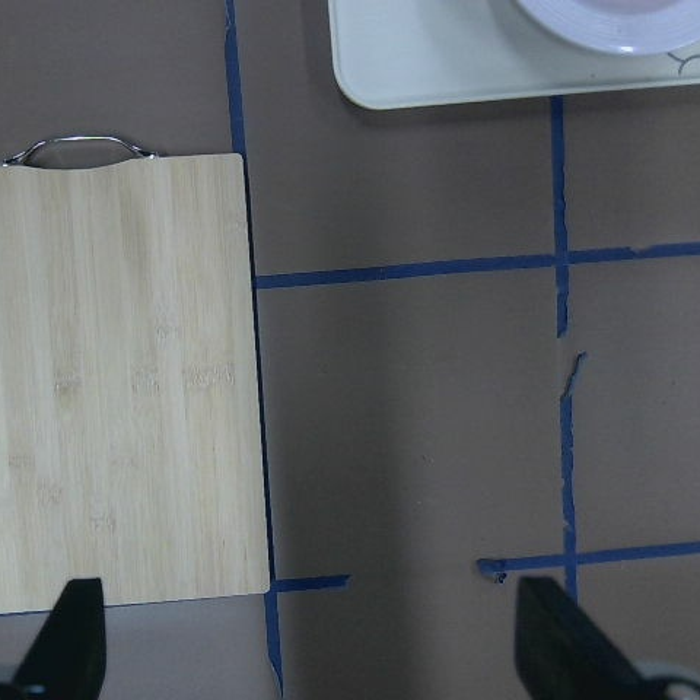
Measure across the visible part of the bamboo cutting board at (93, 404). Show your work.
Real size ≈ 32.7 cm
Edge pixels: (76, 171), (108, 603)
Size in the image = √((108 − 76)² + (603 − 171)²) = 433 px
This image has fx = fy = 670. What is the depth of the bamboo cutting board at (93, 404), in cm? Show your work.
Distance = focal length × real size ÷ size in the image = 670 × 32.7 ÷ 433 = 50.6 cm
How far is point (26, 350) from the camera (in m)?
0.502
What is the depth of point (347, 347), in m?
0.516
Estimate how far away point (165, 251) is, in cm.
50.0
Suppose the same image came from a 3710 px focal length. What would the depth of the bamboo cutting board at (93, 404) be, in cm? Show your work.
Distance = focal length × real size ÷ size in the image = 3710 × 32.7 ÷ 433 = 280.2 cm
